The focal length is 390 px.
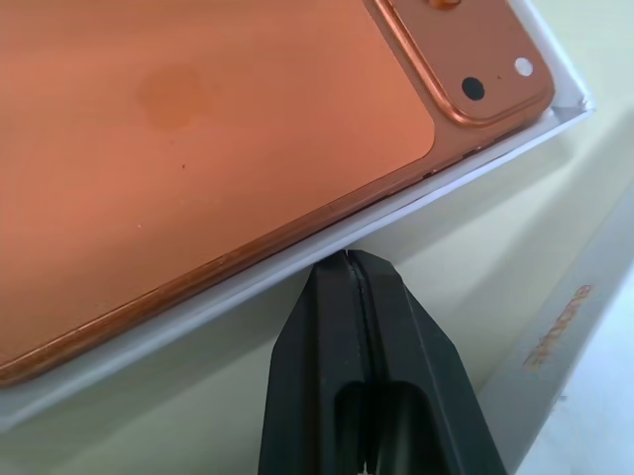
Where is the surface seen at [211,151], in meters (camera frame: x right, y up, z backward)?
(-0.022, 0.018, -0.084)

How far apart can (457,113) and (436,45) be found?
0.063 feet

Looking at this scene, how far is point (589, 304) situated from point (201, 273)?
10.1 cm

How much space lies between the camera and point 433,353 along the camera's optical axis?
0.062 meters

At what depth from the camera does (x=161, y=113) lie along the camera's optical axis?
0.084 metres

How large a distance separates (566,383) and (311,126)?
8.3 cm

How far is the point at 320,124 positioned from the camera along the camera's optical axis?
3.53 inches

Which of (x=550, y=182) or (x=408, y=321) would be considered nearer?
(x=408, y=321)

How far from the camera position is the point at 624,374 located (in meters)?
0.093

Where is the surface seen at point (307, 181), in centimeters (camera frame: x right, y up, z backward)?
(-0.1, 1.2, -8.5)

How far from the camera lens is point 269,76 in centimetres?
9.0

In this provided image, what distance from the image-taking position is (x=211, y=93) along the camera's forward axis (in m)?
0.087

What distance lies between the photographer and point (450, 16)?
0.102 metres

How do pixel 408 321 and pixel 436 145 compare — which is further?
pixel 436 145

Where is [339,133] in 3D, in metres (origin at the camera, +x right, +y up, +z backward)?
(0.006, 0.024, -0.090)

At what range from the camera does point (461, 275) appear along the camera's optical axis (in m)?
0.107

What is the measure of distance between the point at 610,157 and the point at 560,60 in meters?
0.039

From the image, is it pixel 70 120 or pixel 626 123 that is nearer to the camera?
pixel 70 120

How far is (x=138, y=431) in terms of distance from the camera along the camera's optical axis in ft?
0.274

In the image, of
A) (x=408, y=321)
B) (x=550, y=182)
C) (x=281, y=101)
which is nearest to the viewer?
(x=408, y=321)

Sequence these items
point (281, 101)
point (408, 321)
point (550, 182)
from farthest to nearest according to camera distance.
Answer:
point (550, 182) > point (281, 101) > point (408, 321)

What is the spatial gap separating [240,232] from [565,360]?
0.273ft
